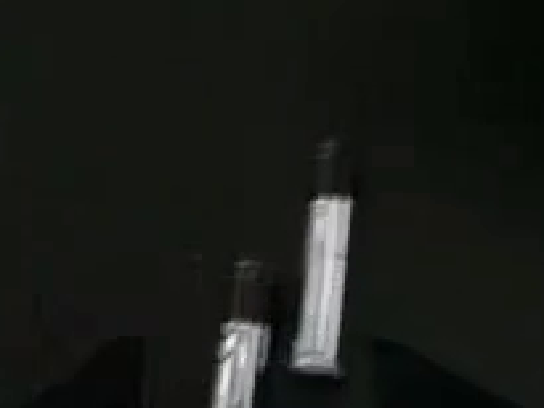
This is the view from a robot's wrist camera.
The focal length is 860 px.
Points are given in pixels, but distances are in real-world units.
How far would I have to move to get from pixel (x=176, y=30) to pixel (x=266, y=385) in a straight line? Estimated: 8.0 cm.
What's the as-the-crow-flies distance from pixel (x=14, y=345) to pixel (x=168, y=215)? Approximately 4.1 cm.
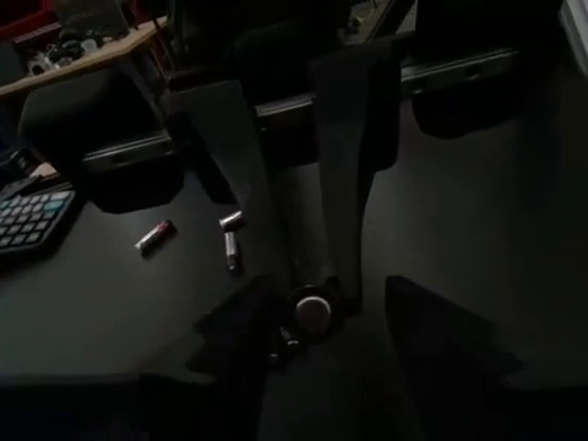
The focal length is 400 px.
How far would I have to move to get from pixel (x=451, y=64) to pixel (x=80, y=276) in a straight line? Estimated: 37.9 cm.
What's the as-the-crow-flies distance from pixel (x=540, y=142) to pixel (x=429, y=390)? Approximately 32.4 cm.
